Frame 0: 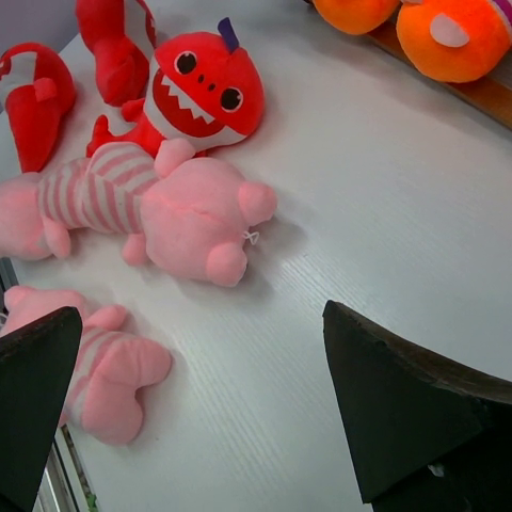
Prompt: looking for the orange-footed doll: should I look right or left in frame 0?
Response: right

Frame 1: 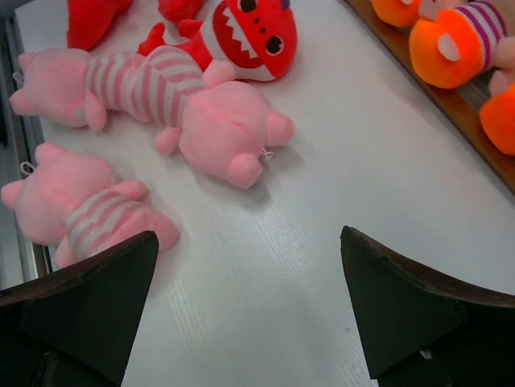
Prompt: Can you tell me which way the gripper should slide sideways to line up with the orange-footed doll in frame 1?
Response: right

